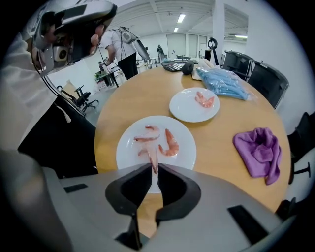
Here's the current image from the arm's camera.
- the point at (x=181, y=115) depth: 170 millimetres
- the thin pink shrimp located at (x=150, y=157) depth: 131 millimetres
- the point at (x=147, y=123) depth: 170 millimetres
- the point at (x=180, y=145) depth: 132 millimetres
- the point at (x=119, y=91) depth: 333 millimetres
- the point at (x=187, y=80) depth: 300 millimetres
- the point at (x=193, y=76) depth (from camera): 307 millimetres
